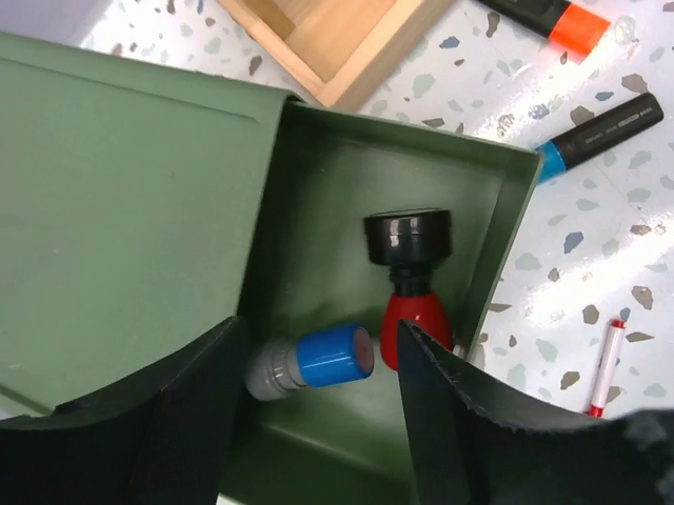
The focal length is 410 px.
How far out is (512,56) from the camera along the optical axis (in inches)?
12.81

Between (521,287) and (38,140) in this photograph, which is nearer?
(38,140)

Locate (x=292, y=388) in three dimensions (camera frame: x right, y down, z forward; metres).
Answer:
(-0.027, 0.069, 0.212)

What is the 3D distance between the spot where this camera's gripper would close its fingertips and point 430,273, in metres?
0.06

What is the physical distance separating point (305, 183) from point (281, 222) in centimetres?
2.6

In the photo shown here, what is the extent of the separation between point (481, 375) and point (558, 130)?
0.30 meters

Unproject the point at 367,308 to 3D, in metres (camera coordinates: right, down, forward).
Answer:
(0.013, 0.029, 0.225)

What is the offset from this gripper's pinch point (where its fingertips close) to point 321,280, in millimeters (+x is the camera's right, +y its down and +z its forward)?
(-4, -11, 80)

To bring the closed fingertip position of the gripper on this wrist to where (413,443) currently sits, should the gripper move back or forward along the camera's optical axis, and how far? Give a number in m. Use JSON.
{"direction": "back", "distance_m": 0.039}

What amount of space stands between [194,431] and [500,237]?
135mm

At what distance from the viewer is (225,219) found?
164 millimetres

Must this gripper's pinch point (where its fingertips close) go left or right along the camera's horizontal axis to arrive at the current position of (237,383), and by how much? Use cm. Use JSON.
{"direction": "left", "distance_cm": 2.5}

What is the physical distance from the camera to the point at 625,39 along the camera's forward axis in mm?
303

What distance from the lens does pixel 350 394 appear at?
0.23 meters

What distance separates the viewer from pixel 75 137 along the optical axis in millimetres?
181

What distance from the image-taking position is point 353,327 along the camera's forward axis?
0.20 metres

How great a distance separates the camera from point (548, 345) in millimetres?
340

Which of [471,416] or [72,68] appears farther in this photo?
[72,68]

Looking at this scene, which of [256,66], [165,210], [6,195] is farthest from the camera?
[256,66]

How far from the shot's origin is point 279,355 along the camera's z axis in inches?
8.29

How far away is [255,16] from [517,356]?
35.3 centimetres

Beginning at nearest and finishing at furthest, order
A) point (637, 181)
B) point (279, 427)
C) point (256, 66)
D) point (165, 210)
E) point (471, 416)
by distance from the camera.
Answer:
point (471, 416) → point (165, 210) → point (279, 427) → point (637, 181) → point (256, 66)

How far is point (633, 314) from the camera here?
0.32 m

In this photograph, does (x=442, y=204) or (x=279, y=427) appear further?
(x=279, y=427)

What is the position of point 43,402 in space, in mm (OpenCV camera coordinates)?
(-151, 74, 204)

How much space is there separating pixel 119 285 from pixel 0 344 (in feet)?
0.28

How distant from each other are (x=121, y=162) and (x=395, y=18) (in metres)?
0.23
